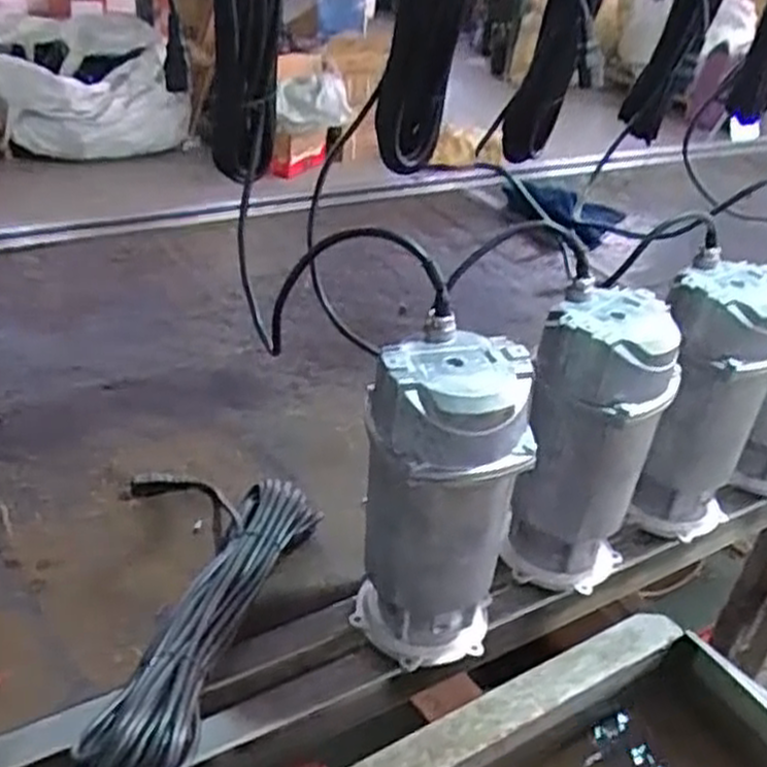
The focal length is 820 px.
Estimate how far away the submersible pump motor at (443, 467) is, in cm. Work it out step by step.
Endpoints: (450, 317), (427, 668)
Physical size ≈ 31.3 cm
Size in the image = √((450 − 427)² + (668 − 317)²) = 352 px
Depth = focal length × physical size / size in the image = 820 × 31.3 / 352 = 72.9 cm
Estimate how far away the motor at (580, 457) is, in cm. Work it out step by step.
Endpoints: (617, 286), (562, 592)
Physical size ≈ 31.0 cm
Size in the image = √((617 − 562)² + (592 − 286)²) = 311 px
Depth = focal length × physical size / size in the image = 820 × 31.0 / 311 = 81.7 cm
